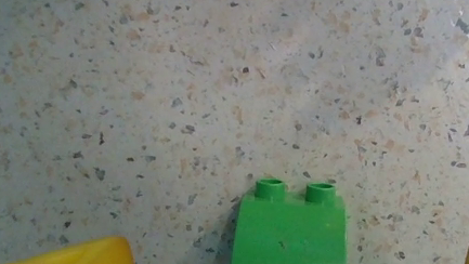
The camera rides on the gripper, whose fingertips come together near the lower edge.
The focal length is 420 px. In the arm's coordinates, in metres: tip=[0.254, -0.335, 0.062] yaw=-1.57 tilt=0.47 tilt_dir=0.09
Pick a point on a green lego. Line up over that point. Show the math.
Green lego: at (287, 255)
Where the gripper would land: (301, 231)
Gap right in the image: about -0.003 m
Gap up in the image: about -0.006 m
Image right, in the arm's axes = (cos(yaw), sin(yaw)) = (cos(-1.57), sin(-1.57)) = (0.001, -1.000)
Image up, in the arm's axes = (-sin(yaw), cos(yaw)) = (1.000, 0.001)
Move = gap right * image right + gap up * image up = -0.003 * (0.001, -1.000) + (-0.006) * (1.000, 0.001) = (-0.006, 0.003) m
Target = tip + move = (0.254, -0.335) + (-0.006, 0.003) = (0.248, -0.332) m
Distance to move = sqrt((-0.006)^2 + 0.003^2) = 0.007 m
Lined up before the move (within 0.02 m)? 0.007 < 0.02, so yes
